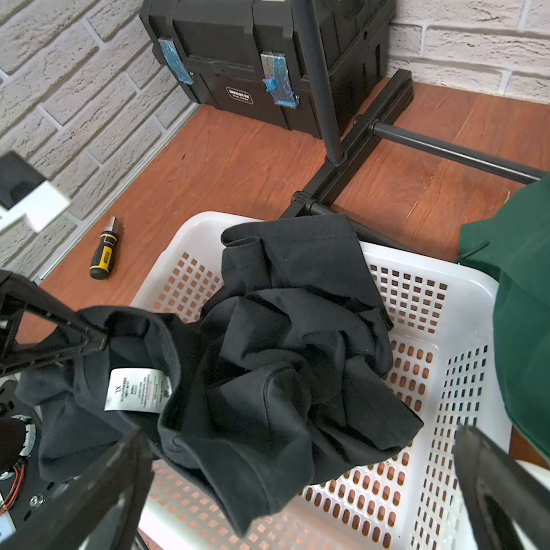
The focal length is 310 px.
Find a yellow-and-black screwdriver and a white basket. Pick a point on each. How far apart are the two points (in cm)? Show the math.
Yellow-and-black screwdriver: at (101, 262), depth ~ 50.8 cm
White basket: at (395, 505), depth ~ 27.7 cm
Offset in the image plane ~ 46.4 cm
Depth offset = 50.8 - 27.7 = 23.1 cm
Total distance = sqrt(offset in the image plane**2 + depth offset**2) = sqrt(46.4**2 + 23.1**2) = 51.8 cm
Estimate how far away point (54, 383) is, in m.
0.263
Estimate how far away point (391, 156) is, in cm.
46.7
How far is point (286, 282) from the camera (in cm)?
34.2
